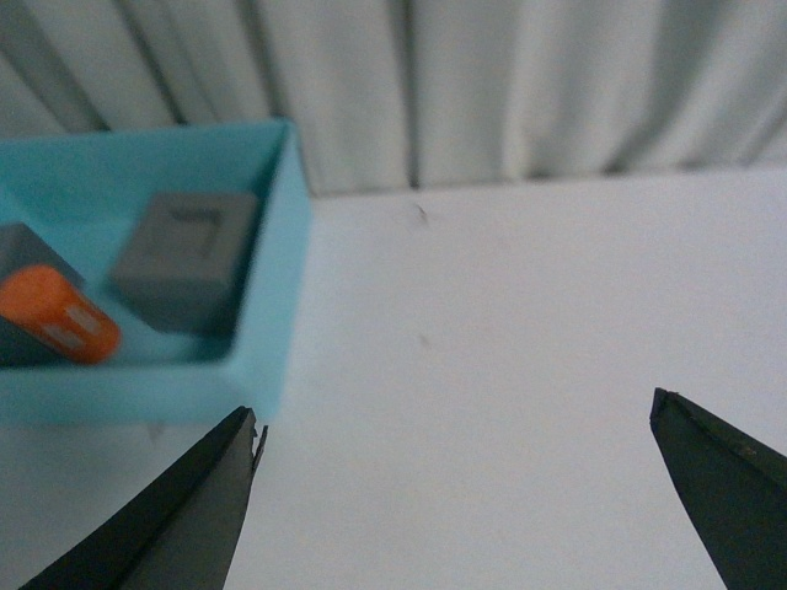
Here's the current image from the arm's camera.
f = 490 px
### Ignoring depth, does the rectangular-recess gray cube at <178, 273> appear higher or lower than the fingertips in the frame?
Higher

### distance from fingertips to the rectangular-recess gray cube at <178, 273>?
~30.2 centimetres

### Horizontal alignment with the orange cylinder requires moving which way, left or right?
Left

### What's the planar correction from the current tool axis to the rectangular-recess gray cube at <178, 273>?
16.4 centimetres left, 8.9 centimetres down

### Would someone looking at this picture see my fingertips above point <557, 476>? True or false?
True

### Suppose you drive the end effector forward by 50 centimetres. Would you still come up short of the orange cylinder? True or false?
False

